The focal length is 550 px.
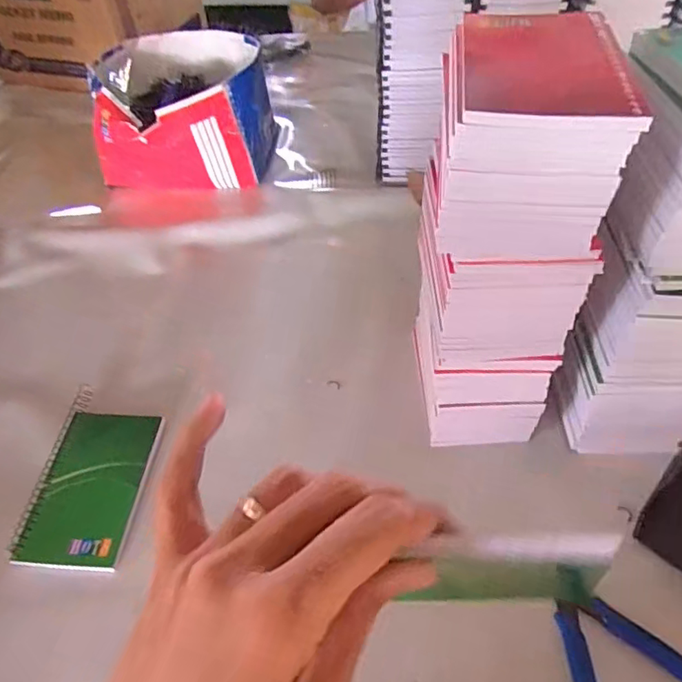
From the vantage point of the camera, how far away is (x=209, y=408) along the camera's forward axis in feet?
0.710

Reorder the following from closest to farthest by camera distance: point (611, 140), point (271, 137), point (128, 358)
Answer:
point (611, 140) < point (128, 358) < point (271, 137)

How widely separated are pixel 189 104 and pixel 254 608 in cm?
60.0

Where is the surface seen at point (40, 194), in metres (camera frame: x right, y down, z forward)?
(-0.429, -0.209, 0.788)

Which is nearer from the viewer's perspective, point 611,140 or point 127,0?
point 611,140

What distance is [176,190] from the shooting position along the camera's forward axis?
2.271 ft

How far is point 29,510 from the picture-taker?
1.391ft

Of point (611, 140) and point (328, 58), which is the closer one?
point (611, 140)

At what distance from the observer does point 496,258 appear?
312mm

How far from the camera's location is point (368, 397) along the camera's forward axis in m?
0.497

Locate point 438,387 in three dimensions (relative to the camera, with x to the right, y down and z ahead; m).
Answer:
(0.071, 0.034, 0.399)

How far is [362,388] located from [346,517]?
334 mm

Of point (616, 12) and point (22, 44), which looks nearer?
point (616, 12)

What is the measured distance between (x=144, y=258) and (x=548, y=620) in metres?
0.531

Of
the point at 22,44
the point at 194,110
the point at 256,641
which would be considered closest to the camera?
the point at 256,641

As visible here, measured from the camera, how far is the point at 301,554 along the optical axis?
163mm

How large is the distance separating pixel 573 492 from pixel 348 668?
1.028 feet

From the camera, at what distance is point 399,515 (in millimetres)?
172

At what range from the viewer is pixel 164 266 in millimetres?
618

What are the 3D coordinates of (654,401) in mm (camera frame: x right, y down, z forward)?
(215, 41, 377)

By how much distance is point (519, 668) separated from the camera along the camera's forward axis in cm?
35.3

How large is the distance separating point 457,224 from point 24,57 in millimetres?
897

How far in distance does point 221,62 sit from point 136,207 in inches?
8.59
